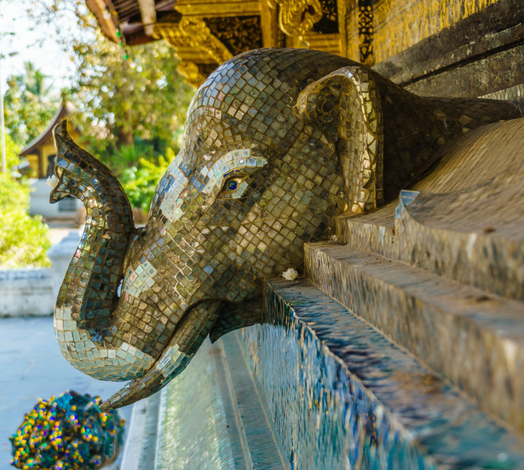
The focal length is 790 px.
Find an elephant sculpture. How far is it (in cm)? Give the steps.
Position in the image: (236, 206)
Opposite edges: (57, 335), (503, 102)
Size in pixels = sqrt((503 - 57)**2 + (335 - 102)**2) = 503 px
Actual size ~ 72.0 cm
Depth = focal length * actual size / size in pixels = 790 * 72.0 / 503 = 113.1 cm
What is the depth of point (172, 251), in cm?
113.8
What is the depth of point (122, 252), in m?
1.17
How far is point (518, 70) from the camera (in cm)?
123.1
